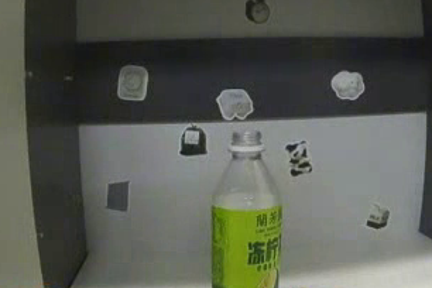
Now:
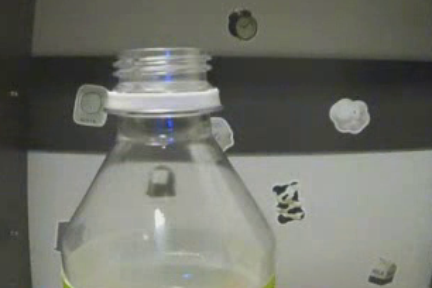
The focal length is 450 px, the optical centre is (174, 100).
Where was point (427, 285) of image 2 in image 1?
[416, 229]
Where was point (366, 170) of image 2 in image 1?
[362, 130]
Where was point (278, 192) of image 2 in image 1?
[290, 150]
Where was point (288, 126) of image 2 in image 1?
[297, 95]
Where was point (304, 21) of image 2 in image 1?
[308, 7]
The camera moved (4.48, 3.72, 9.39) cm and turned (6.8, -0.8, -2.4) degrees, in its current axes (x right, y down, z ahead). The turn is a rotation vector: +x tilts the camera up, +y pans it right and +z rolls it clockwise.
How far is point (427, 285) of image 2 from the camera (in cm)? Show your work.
In image 1: (416, 229)
Lens distortion: too large to triangulate
Depth ~ 46.1 cm
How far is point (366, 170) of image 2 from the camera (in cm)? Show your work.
In image 1: (362, 130)
Lens distortion: too large to triangulate
Depth ~ 47.5 cm
